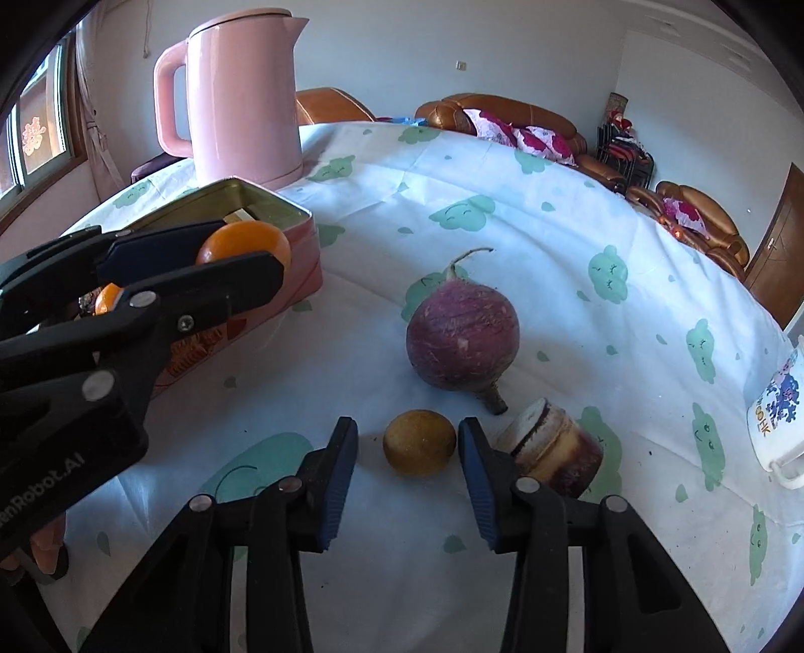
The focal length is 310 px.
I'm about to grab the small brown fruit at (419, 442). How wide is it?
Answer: 27 mm
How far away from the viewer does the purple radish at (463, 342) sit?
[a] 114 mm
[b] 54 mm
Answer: [a]
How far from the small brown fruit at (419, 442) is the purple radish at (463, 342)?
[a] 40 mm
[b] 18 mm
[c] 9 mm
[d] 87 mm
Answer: [a]
